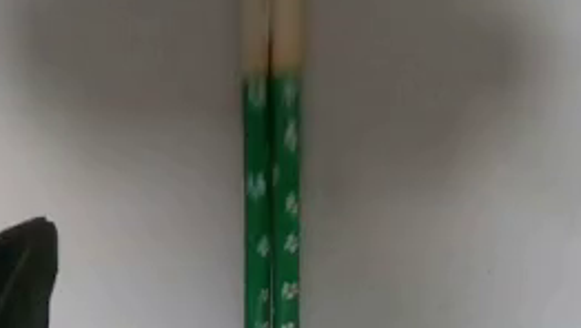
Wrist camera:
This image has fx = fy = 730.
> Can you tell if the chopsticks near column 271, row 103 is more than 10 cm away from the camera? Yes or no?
Yes
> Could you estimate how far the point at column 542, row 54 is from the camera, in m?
0.185
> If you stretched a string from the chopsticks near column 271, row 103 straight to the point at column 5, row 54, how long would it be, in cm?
7.0
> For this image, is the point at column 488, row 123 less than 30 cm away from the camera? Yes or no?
Yes
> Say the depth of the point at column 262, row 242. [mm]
192
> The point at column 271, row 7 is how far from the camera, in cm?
18.3
